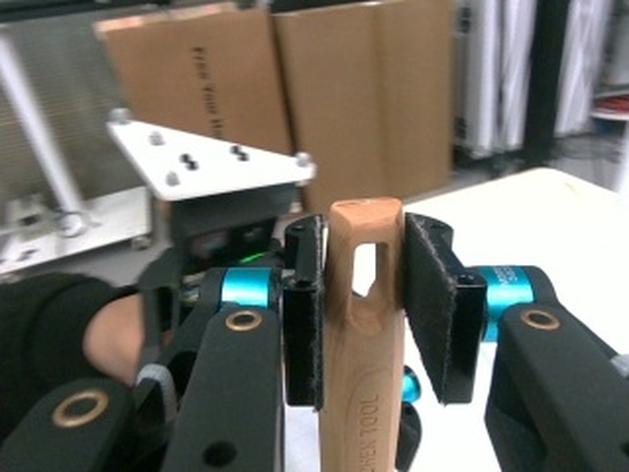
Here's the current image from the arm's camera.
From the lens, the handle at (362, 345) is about 10.1 centimetres away.
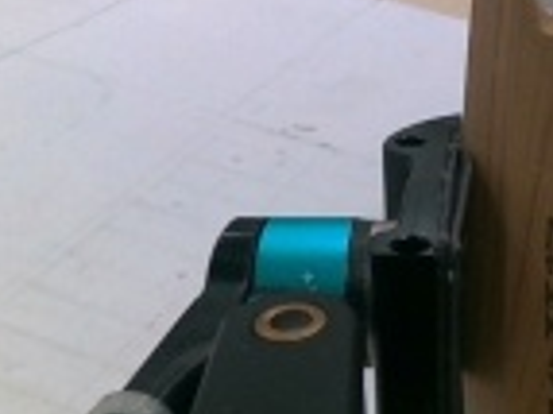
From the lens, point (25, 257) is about 34.0 centimetres away.
